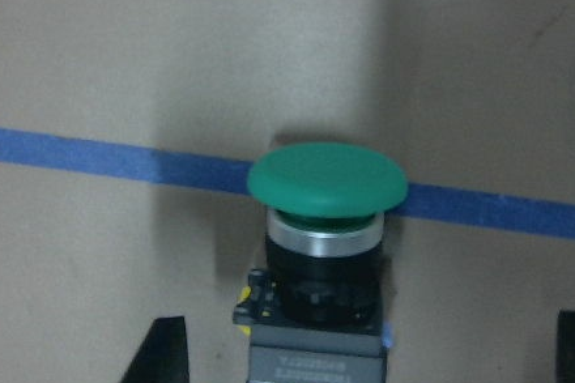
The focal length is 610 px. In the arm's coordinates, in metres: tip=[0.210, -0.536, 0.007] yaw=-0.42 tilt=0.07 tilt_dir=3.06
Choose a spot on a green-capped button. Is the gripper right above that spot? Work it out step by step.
Green-capped button: at (303, 179)
Spot straight below the gripper: (366, 328)
Offset right in the picture ≈ -0.014 m
Offset up in the picture ≈ 0.043 m
Picture right, in the arm's axes = (cos(yaw), sin(yaw)) = (cos(-0.42), sin(-0.42)) = (0.913, -0.408)
Picture up, in the arm's axes = (-sin(yaw), cos(yaw)) = (0.408, 0.913)
Move = offset right × picture right + offset up × picture up = -0.014 × (0.913, -0.408) + 0.043 × (0.408, 0.913) = (0.005, 0.045) m
New position = tip + move = (0.210, -0.536) + (0.005, 0.045) = (0.215, -0.491) m
Distance to move = √(0.005² + 0.045²) = 0.045 m
Lined up (within 0.02 m)? 0.045 ≥ 0.02, so no
